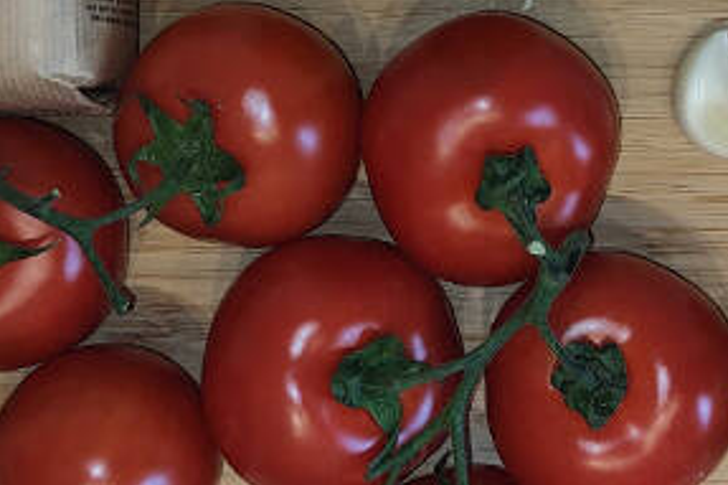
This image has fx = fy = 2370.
Prompt: Does the width of the red tomato seen at [303, 359] exceed 5 centimetres?
Response: Yes.

Prompt: Checking: how far is the red tomato seen at [303, 359] from my camera right now (cm)?
Response: 61.3 centimetres.

